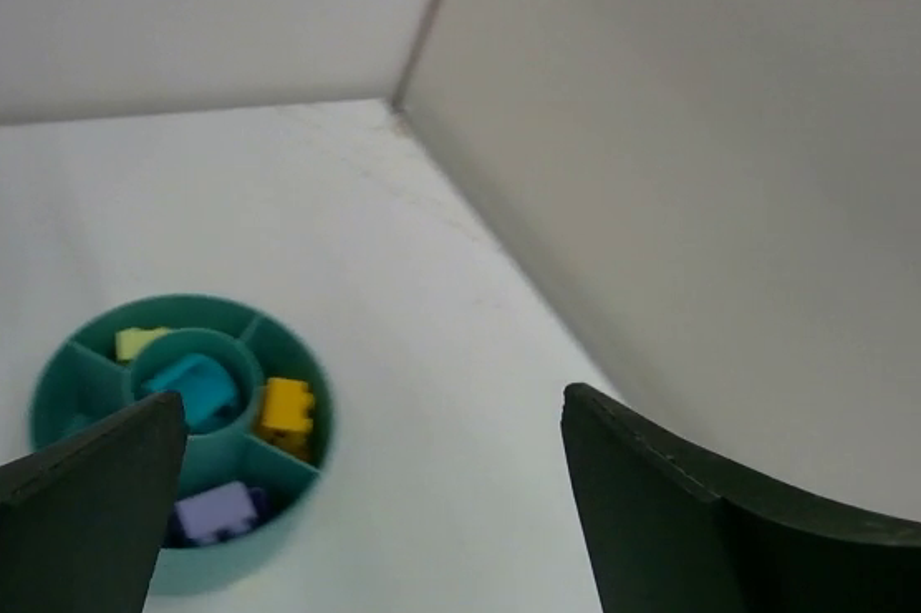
How far is it from the fingertips to the small yellow lego @ (284, 424) (mm)?
Answer:
218
From the tips of the fingers, how far is it to the round teal plastic dish @ (85, 386) (mm)?
Answer:
266
